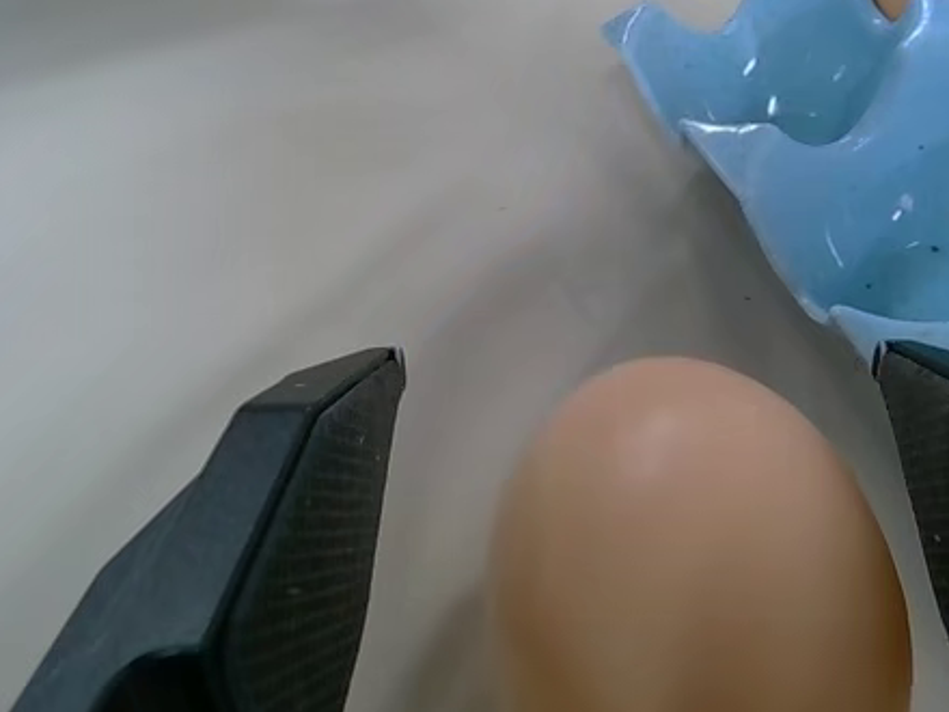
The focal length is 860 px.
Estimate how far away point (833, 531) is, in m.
0.082
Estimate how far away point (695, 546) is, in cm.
7.8
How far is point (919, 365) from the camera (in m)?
0.091
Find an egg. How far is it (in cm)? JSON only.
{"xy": [702, 628], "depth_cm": 7.5}
